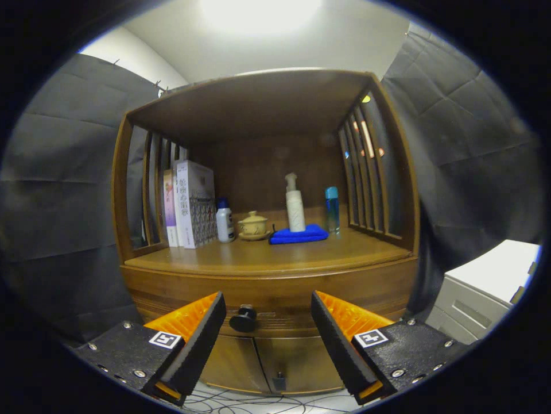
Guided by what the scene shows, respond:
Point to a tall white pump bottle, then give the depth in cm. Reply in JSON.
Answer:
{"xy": [294, 204], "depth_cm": 52.0}

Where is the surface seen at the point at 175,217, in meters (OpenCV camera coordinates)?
(-0.261, 0.028, 0.442)

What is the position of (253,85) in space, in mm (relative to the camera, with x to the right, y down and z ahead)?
(-38, -271, 290)

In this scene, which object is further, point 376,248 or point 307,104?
point 307,104

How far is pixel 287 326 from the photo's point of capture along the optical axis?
0.245 meters

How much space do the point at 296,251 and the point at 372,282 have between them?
0.161 m

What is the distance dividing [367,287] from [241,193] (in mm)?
492

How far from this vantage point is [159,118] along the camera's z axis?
0.340 metres

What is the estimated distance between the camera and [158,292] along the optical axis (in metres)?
0.264

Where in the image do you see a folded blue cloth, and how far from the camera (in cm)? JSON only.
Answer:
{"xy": [298, 234], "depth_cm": 43.9}

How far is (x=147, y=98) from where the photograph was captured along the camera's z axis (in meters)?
0.906

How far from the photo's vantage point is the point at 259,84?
0.943 feet

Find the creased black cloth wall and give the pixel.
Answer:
(61, 190)

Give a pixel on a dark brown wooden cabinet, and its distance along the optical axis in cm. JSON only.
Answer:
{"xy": [268, 276], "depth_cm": 25.2}

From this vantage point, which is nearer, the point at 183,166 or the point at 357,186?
the point at 183,166

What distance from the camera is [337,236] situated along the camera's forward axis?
45.6 centimetres

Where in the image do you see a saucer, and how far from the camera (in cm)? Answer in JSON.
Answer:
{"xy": [253, 238], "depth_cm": 48.6}

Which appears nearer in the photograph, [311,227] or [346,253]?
[346,253]

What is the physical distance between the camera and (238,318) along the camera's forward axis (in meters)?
0.217

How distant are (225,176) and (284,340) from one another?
563 mm

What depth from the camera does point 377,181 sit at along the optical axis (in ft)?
1.229

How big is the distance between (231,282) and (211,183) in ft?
1.320

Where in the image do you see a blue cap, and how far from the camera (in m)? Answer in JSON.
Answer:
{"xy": [223, 204], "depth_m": 0.498}
